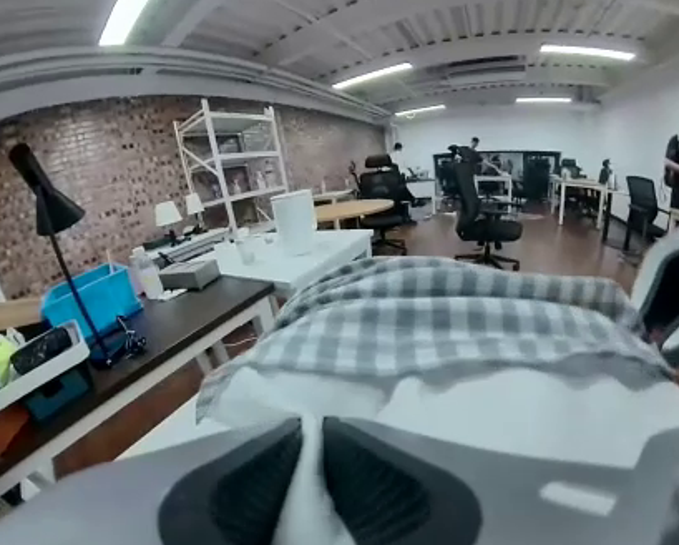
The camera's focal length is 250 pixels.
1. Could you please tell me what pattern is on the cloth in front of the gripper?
The cloth has a grey and white checked pattern.
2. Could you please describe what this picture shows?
A wide-angle view from a gripper shows a checked cloth in front of its dark jaws, in a workspace with desks, office chairs, shelves, lamps and a few people in the background.
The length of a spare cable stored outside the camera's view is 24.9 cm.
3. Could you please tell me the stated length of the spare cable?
The spare cable is stated to be 24.9 cm long.
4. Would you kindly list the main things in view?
Checked cloth, gripper jaws, desks, office chairs, lamps, shelving, containers, people
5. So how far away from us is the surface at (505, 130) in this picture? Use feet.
16.3
